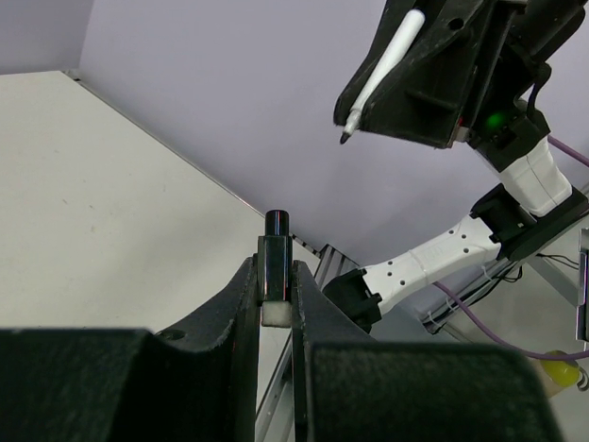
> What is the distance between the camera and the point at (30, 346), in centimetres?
Roughly 3.5 centimetres from the viewpoint.
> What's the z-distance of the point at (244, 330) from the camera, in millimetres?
About 87 millimetres from the camera.
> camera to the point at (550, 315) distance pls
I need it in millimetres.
Close to 820 millimetres.
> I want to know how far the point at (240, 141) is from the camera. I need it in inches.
Around 32.4 inches.
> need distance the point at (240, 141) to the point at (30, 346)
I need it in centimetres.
roughly 81.6 centimetres
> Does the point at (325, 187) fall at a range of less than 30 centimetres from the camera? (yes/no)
No.
